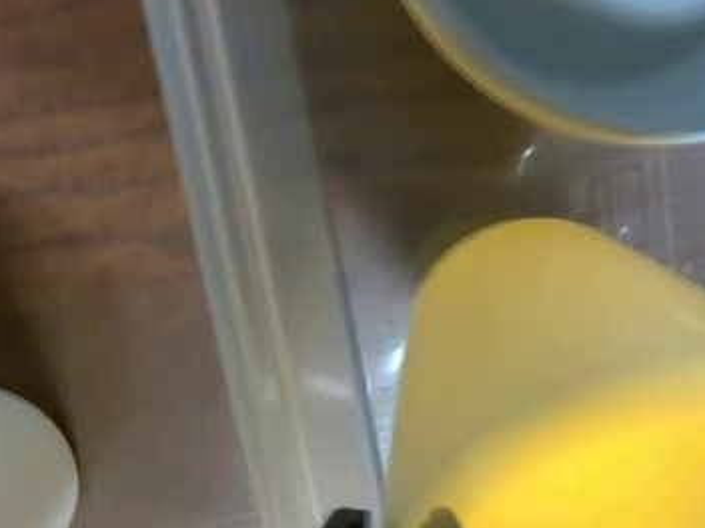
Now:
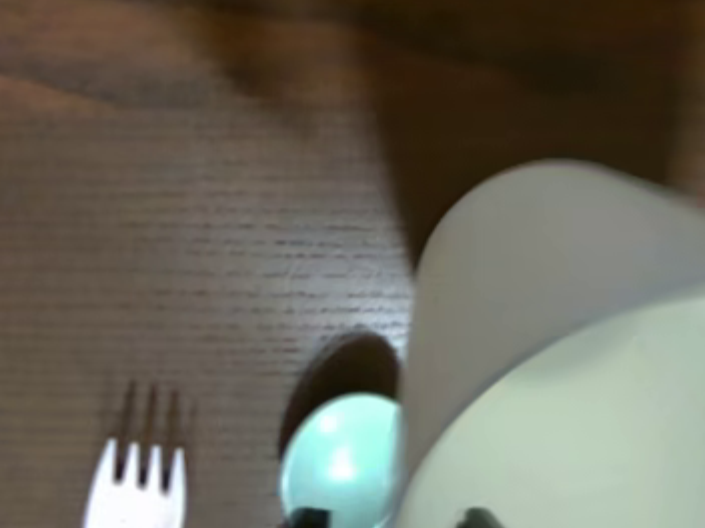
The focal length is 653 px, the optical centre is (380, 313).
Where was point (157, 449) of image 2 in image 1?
out of view
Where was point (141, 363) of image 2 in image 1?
out of view
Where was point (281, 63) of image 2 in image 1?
out of view
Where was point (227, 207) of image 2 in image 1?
out of view
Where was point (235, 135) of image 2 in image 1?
out of view
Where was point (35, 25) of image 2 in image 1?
out of view
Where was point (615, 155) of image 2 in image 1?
out of view
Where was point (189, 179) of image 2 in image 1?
out of view
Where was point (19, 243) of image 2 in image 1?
out of view
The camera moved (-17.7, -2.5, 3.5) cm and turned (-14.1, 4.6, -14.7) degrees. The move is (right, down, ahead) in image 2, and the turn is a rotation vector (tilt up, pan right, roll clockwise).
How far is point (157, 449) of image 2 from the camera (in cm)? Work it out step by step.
Match in image 1: out of view, so can't triangulate
Depth ≈ 17.1 cm
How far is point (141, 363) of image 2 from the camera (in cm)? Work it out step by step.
Match in image 1: out of view, so can't triangulate
Depth ≈ 16.1 cm
